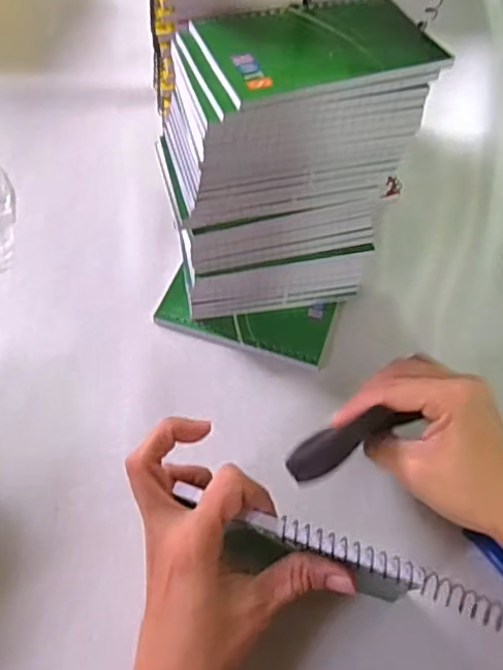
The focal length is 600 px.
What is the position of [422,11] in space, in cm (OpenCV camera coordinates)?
(11.5, -21.6, 37.5)

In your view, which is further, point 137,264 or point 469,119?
point 469,119

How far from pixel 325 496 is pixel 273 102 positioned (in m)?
0.24

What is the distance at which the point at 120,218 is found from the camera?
51.2 cm

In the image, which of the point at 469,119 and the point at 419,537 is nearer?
the point at 419,537

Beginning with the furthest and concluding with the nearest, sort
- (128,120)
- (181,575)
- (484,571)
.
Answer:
(128,120) → (484,571) → (181,575)

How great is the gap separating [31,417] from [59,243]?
6.02 inches

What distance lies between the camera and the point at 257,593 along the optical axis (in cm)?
31.4

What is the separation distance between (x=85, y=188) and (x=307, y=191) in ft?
0.81

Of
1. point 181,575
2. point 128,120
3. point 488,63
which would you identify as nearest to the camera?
point 181,575

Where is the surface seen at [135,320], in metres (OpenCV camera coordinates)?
(-0.088, -0.013, 0.469)

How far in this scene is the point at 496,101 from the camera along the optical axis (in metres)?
0.60

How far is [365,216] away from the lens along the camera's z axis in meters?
0.41

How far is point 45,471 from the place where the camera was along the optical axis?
41.0cm

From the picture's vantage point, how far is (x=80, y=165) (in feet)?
1.77

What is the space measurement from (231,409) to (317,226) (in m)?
0.14

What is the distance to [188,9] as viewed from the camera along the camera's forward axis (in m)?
0.34

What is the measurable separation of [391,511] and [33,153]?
1.414ft

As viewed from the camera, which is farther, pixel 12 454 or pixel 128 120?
pixel 128 120

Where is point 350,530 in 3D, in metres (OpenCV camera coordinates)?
(0.062, 0.119, 0.392)

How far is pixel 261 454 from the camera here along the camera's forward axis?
0.42 meters

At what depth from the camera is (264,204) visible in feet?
1.22

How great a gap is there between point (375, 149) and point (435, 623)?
28.2 centimetres
